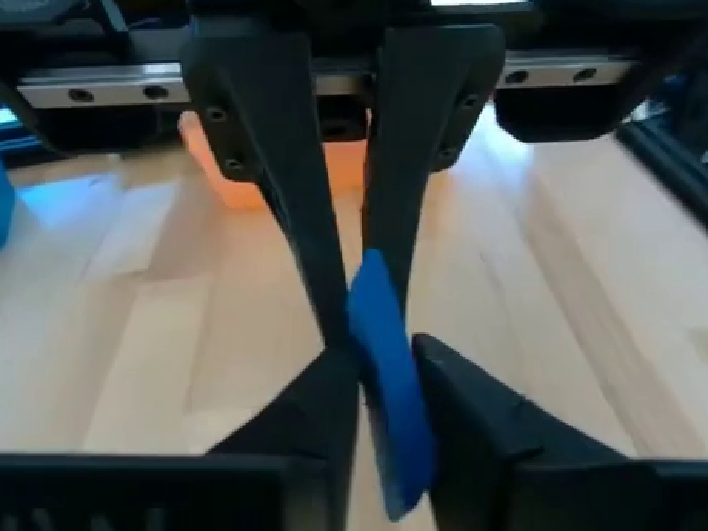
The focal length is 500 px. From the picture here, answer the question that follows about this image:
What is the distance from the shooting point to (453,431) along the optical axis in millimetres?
74

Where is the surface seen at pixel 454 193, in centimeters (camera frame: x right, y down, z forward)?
(6.8, -4.9, 34.1)

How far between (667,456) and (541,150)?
0.775 feet

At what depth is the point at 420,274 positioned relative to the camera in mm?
285

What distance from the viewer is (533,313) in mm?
252

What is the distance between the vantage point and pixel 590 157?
0.349m

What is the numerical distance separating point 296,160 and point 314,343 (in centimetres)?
15.3

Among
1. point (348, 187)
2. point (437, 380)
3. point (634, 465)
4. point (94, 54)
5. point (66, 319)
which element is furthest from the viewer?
point (348, 187)

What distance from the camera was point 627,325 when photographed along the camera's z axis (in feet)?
0.782

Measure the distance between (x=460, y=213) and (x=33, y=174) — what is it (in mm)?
409

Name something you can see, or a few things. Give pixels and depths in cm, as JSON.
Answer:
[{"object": "blue eraser", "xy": [376, 323], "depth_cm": 9.9}]

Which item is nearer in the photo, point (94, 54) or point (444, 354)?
point (444, 354)

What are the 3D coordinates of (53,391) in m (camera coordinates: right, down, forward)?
(-0.161, 0.067, 0.259)

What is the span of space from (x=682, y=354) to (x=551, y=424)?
0.196 metres

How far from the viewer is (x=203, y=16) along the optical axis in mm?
119

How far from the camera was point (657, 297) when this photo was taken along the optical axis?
9.75 inches

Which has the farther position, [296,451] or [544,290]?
[544,290]

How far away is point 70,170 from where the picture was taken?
462mm
